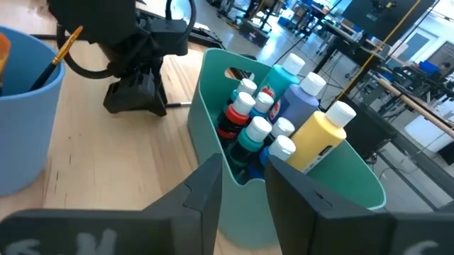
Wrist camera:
In this image, is the thin black paintbrush near (x=40, y=81) less than 7 cm from the tips of the fingers? Yes or no? Answer: No
I want to know the distance between the gripper fingertips and the blue cup near (x=27, y=107). (in cm) Answer: 14 cm from the fingertips.
